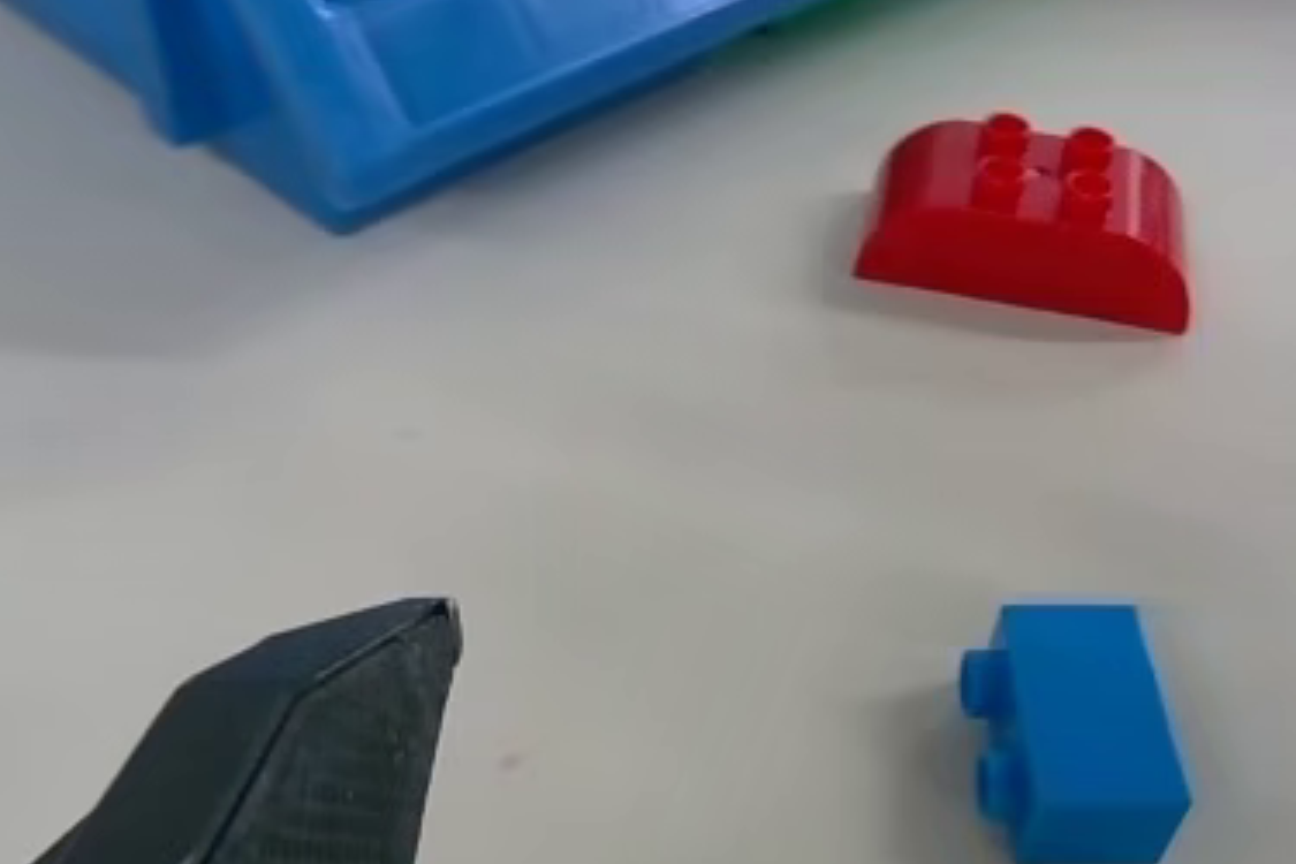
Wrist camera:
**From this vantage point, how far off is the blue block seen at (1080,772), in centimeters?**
16.5 centimeters.

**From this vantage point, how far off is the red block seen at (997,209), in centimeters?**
24.3 centimeters.

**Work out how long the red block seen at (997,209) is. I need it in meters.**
That's around 0.058 meters.

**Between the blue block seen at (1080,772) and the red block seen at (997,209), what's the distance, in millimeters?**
The distance is about 118 millimeters.

